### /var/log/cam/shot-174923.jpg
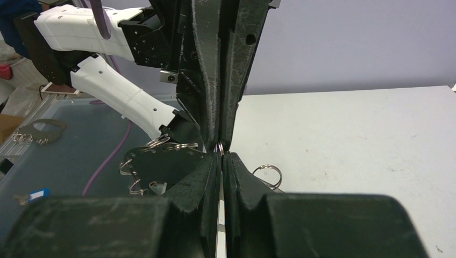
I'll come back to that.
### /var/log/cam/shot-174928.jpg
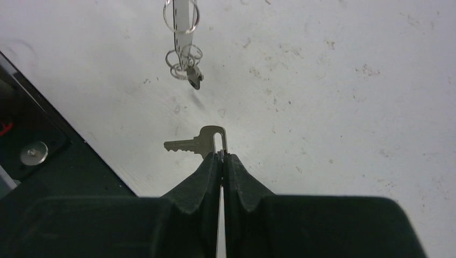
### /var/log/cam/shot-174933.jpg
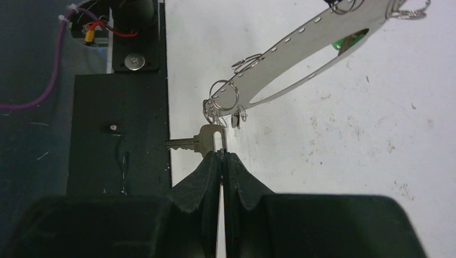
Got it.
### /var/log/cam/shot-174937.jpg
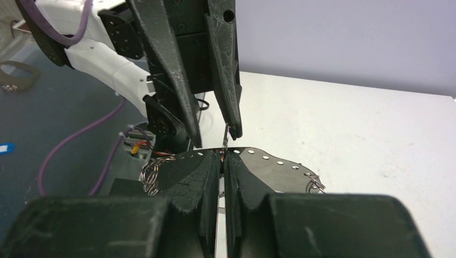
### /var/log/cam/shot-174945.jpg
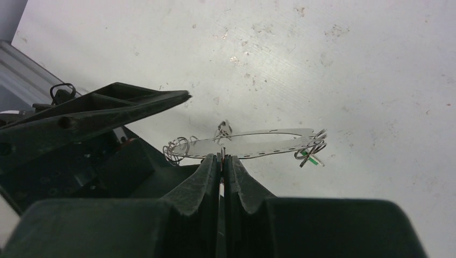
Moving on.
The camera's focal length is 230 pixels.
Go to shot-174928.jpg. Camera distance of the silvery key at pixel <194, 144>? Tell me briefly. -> Depth: 163 millimetres.
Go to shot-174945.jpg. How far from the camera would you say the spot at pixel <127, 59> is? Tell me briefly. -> Close to 461 millimetres.
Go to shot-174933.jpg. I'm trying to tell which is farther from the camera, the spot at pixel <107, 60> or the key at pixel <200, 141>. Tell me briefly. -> The spot at pixel <107, 60>.
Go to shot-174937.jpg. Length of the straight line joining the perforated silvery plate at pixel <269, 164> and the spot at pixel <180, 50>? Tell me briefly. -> Around 107 millimetres.
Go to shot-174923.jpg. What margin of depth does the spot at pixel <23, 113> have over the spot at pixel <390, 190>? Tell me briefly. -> Around 1486 millimetres deeper.
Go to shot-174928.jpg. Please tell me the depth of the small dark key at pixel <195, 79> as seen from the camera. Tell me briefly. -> Looks like 317 millimetres.
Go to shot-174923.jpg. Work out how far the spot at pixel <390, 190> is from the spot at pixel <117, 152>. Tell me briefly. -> Around 636 millimetres.
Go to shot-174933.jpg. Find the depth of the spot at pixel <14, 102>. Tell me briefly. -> About 326 millimetres.
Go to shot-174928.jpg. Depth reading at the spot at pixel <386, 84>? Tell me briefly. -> Estimated at 343 millimetres.
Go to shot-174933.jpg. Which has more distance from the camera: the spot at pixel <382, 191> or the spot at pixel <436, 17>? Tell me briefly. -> The spot at pixel <436, 17> is the farther one.
